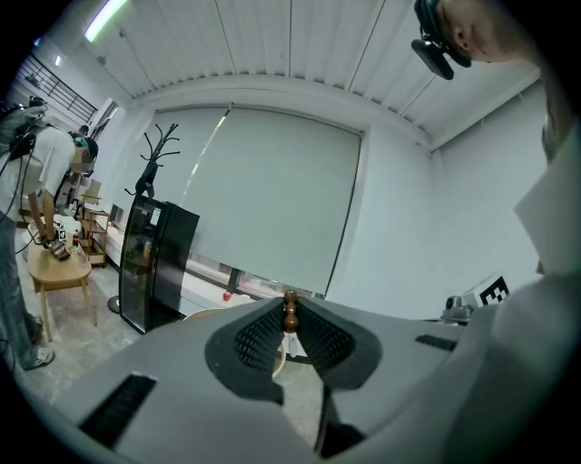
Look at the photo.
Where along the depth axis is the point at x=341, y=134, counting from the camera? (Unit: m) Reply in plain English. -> The point at x=341, y=134 lies at roughly 1.45 m from the camera.
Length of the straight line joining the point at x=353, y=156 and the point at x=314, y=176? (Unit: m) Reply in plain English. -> In the real scene, the point at x=353, y=156 and the point at x=314, y=176 are separated by 0.58 m, point to point.
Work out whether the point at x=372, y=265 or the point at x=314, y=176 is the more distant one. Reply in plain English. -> Between the point at x=372, y=265 and the point at x=314, y=176, the more distant from the lens is the point at x=314, y=176.
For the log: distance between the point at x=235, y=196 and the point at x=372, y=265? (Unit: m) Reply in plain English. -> As the crow flies, the point at x=235, y=196 to the point at x=372, y=265 is 1.47 m.
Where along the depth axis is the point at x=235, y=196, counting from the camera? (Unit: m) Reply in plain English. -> Looking through the camera, the point at x=235, y=196 is about 1.32 m away.
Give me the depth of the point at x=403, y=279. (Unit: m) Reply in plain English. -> Relative to the camera, the point at x=403, y=279 sits at a depth of 1.09 m.
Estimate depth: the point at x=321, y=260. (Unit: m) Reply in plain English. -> Looking through the camera, the point at x=321, y=260 is about 1.29 m away.
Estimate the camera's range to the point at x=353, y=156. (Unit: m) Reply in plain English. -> The image puts the point at x=353, y=156 at a depth of 1.42 m.
